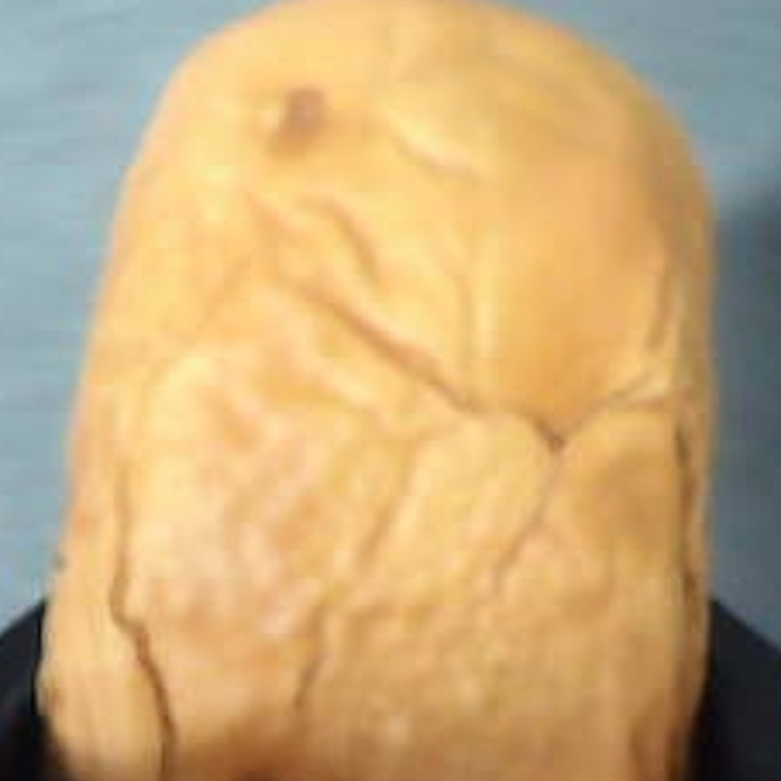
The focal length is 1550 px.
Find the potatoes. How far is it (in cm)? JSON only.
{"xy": [383, 548], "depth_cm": 8.7}
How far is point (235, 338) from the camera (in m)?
0.092
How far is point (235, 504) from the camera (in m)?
0.088
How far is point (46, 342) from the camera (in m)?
0.230
